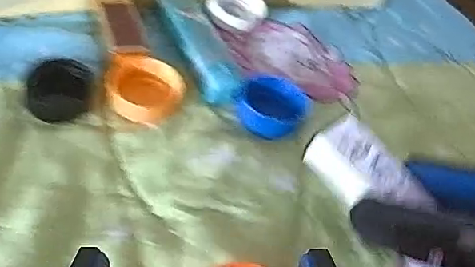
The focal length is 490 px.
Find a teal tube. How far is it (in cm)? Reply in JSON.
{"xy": [197, 53], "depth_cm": 23.3}
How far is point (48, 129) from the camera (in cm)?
19.4
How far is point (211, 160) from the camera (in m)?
0.195
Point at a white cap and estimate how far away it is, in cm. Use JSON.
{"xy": [237, 6], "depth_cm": 28.3}
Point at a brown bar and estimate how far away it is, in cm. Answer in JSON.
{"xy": [125, 29], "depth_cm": 22.6}
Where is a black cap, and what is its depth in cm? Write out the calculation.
Pixel: (59, 89)
Endpoints: (24, 83), (93, 98)
Size in pixels = sqrt((93 - 24)^2 + (98 - 83)^2) = 71 px
True size ≈ 3.0 cm
Depth = focal length * true size / size in pixels = 490 * 3.0 / 71 = 20.7 cm
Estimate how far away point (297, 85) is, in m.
0.246
